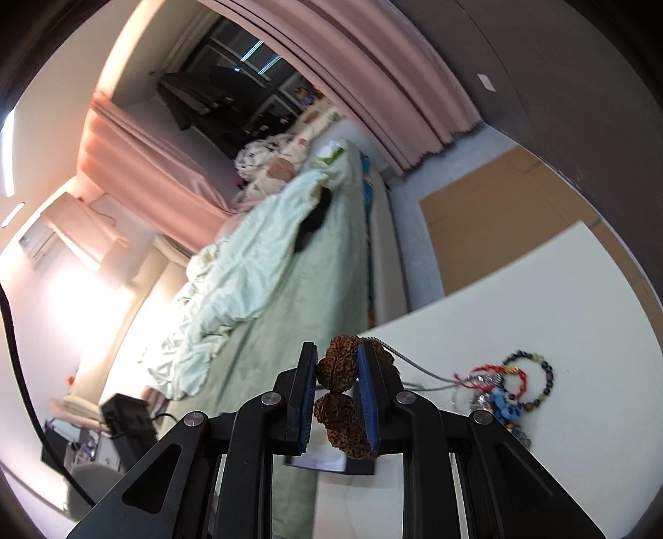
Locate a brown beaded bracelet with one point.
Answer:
(342,409)

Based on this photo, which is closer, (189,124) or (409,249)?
(409,249)

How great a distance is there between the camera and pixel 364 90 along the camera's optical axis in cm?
110.2

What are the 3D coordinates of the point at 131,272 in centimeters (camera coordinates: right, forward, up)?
(-182.9, 176.7, 12.0)

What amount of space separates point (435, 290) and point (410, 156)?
37.74 inches

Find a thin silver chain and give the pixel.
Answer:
[419,369]

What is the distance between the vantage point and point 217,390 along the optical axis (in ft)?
2.14

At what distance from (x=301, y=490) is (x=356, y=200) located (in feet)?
2.88

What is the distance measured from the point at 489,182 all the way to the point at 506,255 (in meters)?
0.45

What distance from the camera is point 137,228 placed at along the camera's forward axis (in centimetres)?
195.0

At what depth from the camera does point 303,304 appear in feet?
1.93

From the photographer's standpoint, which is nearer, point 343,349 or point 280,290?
point 343,349

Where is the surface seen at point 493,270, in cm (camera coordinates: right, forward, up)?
(53.2, 74.0, 5.0)

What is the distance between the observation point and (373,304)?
67.1cm

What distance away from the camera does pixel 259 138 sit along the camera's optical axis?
205.5 cm

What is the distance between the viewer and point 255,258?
2.904 feet

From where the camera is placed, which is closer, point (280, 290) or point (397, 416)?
point (397, 416)

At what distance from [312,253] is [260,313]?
0.771 ft

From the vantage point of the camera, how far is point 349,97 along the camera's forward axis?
1136 millimetres
